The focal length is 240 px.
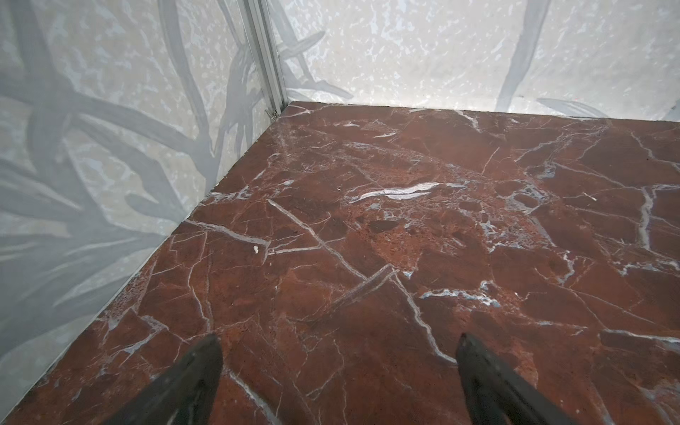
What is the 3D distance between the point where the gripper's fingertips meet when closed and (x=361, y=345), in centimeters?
8.0

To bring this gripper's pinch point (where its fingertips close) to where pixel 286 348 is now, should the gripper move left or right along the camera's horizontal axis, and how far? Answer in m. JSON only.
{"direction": "left", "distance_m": 0.036}

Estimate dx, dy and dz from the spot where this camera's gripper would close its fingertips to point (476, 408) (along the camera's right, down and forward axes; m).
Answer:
(0.048, 0.012, -0.012)

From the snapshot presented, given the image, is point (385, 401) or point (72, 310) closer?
point (385, 401)

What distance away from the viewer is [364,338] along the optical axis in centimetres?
16.7

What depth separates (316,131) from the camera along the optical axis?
35.8cm

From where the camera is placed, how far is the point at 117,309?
197 mm

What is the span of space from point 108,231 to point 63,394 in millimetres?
142

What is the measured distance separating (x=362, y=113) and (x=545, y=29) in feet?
0.826

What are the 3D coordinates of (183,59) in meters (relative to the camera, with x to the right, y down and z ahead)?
(-0.195, -0.178, 0.300)

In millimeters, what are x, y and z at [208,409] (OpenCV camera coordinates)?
(-47, 66, 85)

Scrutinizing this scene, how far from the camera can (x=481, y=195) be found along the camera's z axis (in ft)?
0.803

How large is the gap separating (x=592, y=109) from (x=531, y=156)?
175 millimetres

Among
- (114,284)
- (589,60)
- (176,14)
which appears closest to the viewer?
(114,284)

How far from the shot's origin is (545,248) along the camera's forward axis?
0.656ft

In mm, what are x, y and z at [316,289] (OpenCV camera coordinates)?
(-18, 59, 194)

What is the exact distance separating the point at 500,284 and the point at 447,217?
70 millimetres

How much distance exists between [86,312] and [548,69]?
62.2 centimetres

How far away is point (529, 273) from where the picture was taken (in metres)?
0.187

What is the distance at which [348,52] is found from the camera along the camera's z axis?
0.393 metres

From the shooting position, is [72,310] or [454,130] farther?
[454,130]

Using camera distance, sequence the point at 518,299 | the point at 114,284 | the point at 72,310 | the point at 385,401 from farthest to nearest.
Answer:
the point at 114,284 → the point at 72,310 → the point at 518,299 → the point at 385,401

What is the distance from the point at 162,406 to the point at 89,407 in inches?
6.34

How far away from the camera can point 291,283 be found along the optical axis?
0.199m

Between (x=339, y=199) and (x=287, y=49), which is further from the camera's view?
(x=287, y=49)

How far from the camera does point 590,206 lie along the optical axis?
224 mm

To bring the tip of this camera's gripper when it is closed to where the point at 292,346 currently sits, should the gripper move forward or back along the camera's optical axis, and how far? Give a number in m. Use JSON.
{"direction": "forward", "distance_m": 0.073}
